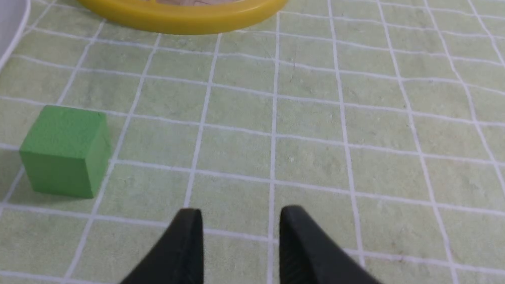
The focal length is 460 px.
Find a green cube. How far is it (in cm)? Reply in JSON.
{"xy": [65, 149], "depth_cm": 23.1}
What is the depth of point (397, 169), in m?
0.29
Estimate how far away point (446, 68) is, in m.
0.37
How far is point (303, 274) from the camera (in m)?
0.09
